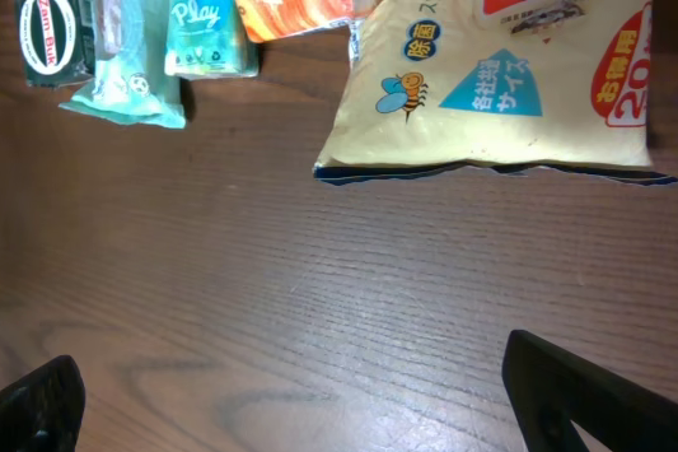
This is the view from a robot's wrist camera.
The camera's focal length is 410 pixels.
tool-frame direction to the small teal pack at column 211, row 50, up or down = up
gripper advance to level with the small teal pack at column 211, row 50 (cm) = 17
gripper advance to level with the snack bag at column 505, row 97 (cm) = 7
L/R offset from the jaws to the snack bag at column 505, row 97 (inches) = 3 to the right
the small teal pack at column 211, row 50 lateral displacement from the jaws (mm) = 38 to the left
